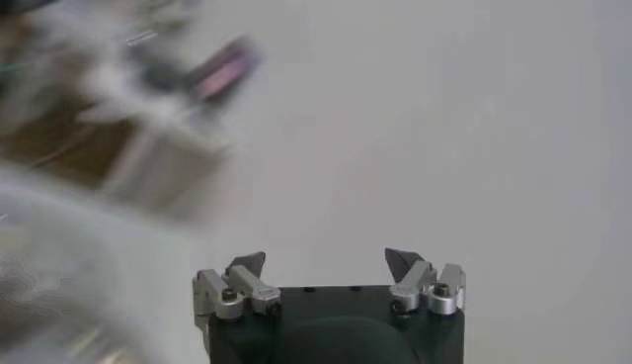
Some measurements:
dist the spot at pixel [225, 295] to the spot at pixel [248, 331]? [cm] Roughly is fine.
2 cm
Give me the depth of the spot at pixel [285, 54].
1: 36 cm
2: 63 cm
3: 20 cm
4: 110 cm
2
Verify: the spot at pixel [439, 313] has smaller depth from the camera than the spot at pixel [280, 183].
1: No
2: Yes
2
does the spot at pixel [248, 331] sit further than 19 cm away from the lens
1: No
2: Yes
1
Please compute the straight-line distance between the spot at pixel [285, 54] and the spot at pixel [280, 183].
1: 50 cm
2: 26 cm
2
What's the camera's distance to the spot at pixel [309, 327]?
1: 27 cm
2: 112 cm
3: 13 cm
4: 55 cm
3
Is the spot at pixel [448, 295] more than 30 cm from where the picture was taken?
1: No
2: Yes
1
How far do you reckon the spot at pixel [439, 313] is from the spot at pixel [309, 327]?
1: 10 cm
2: 6 cm
2
